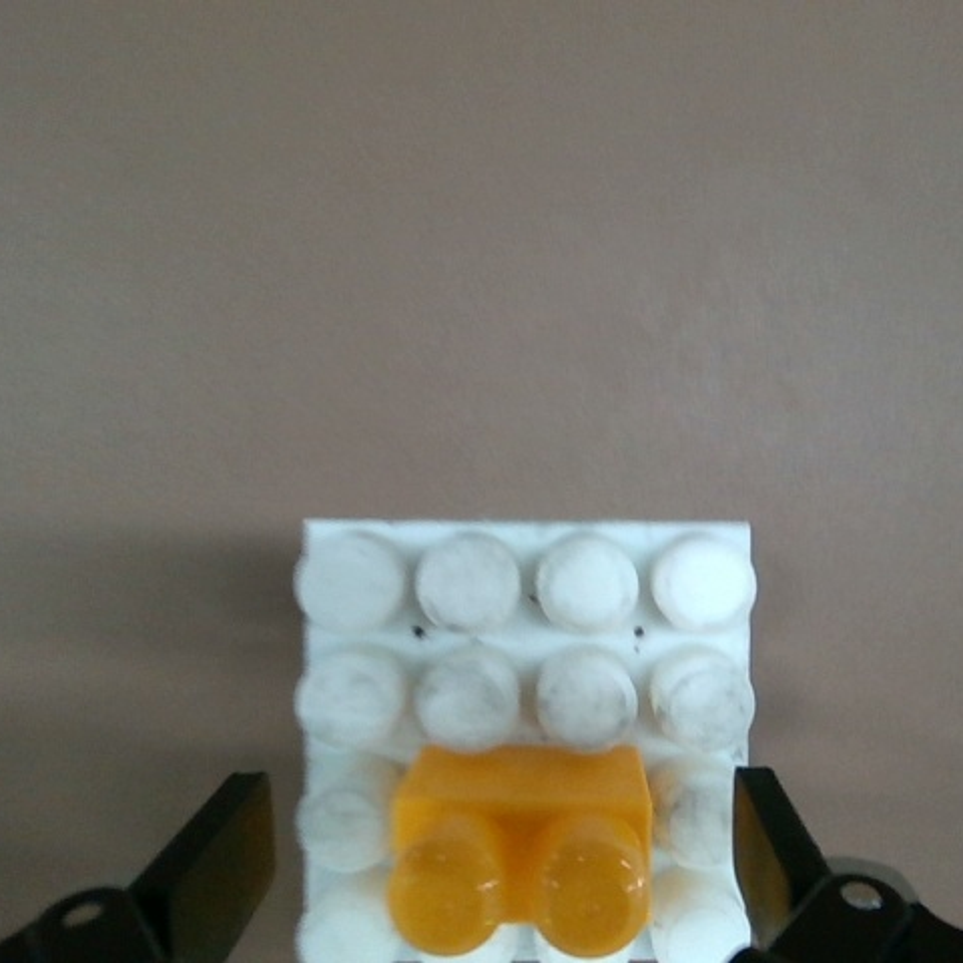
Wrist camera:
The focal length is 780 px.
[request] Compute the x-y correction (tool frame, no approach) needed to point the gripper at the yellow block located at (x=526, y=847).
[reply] 0.1 inches to the right / 0.8 inches down.
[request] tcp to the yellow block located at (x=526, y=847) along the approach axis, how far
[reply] About 0.4 inches.
